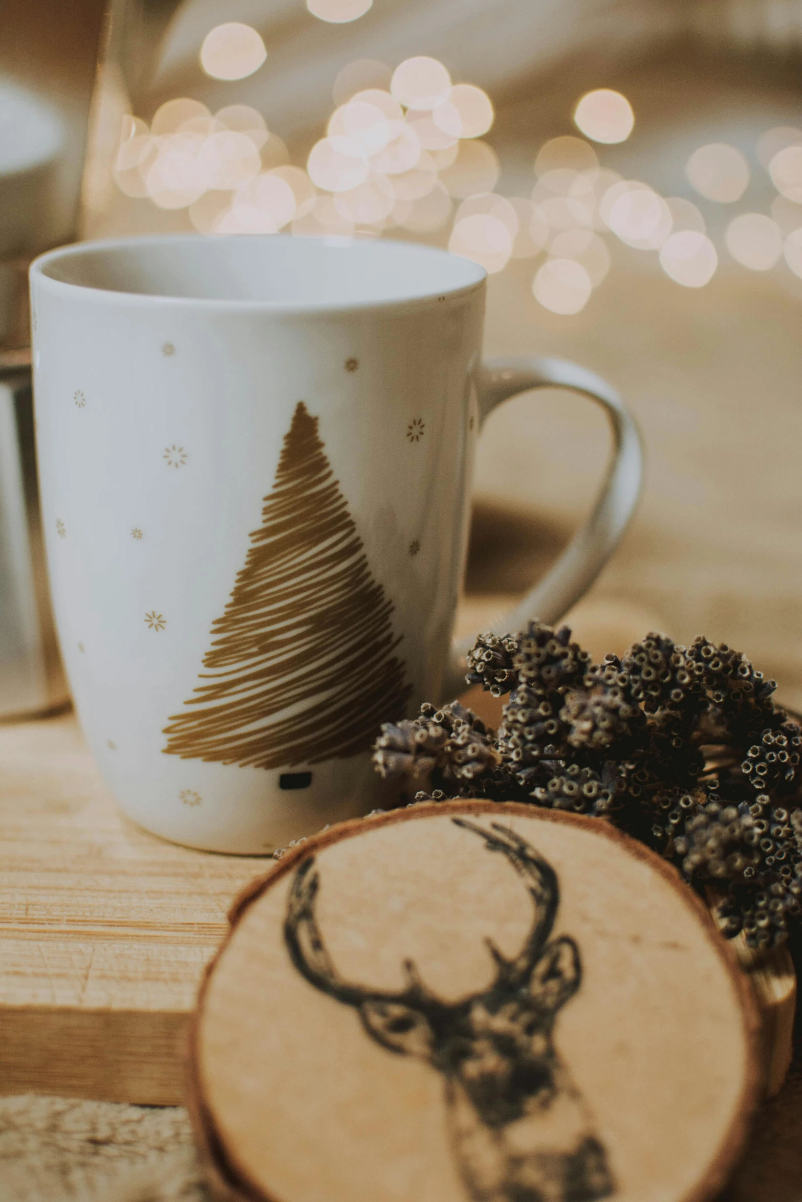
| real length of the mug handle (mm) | 72 |
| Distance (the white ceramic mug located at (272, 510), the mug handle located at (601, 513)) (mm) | 87 |
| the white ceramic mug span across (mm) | 100 |
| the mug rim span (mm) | 77 |
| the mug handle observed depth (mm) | 305 |
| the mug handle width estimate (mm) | 36 |
